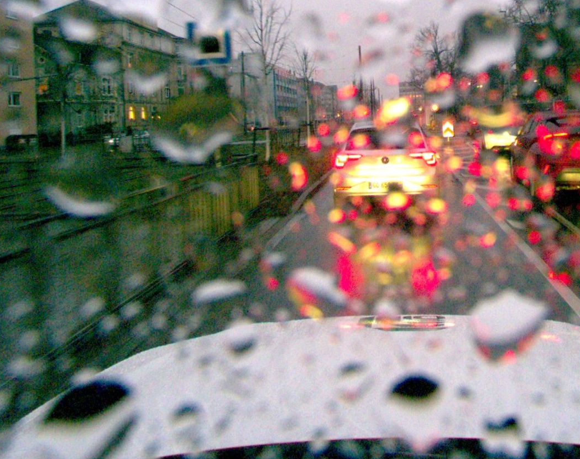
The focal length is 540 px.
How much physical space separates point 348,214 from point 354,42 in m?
2.47

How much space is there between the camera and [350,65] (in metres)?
7.32

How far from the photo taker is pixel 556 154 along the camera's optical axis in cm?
759

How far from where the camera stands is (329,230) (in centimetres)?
785

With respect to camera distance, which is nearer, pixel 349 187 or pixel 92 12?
pixel 92 12

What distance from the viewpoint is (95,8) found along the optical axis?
689 centimetres

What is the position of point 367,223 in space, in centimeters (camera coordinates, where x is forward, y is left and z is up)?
(784, -116, 7)

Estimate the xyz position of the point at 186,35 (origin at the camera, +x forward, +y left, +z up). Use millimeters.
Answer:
(7183, 1358, 2544)

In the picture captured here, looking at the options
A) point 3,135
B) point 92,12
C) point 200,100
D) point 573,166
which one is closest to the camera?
point 92,12

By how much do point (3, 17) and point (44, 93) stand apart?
13510mm

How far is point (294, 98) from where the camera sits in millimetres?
7217

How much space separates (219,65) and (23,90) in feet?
182

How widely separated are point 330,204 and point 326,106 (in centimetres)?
141

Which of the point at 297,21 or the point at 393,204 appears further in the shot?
the point at 393,204

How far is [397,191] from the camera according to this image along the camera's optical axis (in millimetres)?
7813

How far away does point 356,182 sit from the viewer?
25.9 ft

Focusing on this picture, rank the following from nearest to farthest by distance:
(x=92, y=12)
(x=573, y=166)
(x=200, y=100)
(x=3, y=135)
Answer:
(x=92, y=12)
(x=573, y=166)
(x=200, y=100)
(x=3, y=135)

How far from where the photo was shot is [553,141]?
766 cm

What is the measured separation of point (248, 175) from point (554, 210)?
4.63m

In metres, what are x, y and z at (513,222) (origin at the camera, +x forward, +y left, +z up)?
(7.07, -3.07, 0.04)

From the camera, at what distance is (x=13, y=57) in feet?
178

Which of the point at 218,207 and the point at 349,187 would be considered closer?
the point at 218,207

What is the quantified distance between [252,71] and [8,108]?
54078 mm
